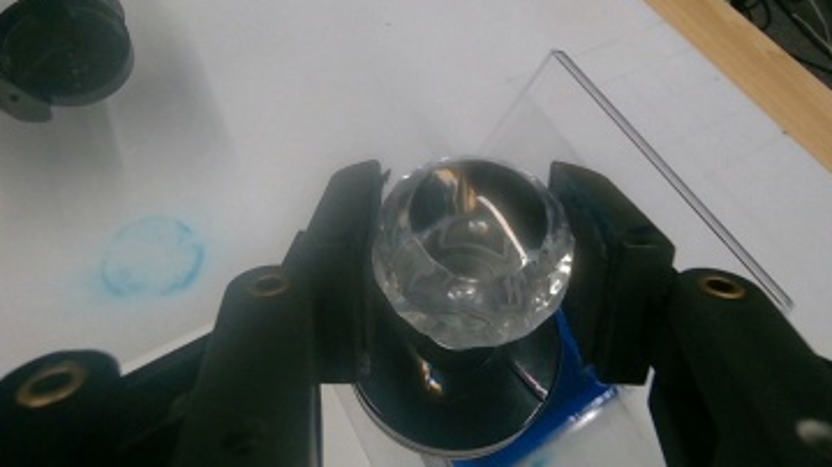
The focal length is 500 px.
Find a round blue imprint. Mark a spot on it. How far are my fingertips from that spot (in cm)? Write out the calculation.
Where the fingertips would meet: pixel (464, 218), depth ~ 11.2 cm
Round blue imprint: pixel (153, 253), depth ~ 25.4 cm
Forward = object depth - fingertip depth = 25.4 - 11.2 = 14.2 cm
Right of the fingertips ~ -14.6 cm
Down from the fingertips ~ 2.6 cm
Distance = sqrt(forward**2 + right**2 + down**2) = sqrt(14.2**2 + (-14.6)**2 + 2.6**2) = 20.5 cm
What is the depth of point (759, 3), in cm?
156.5
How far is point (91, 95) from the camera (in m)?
0.224
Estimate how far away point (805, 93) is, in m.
0.390
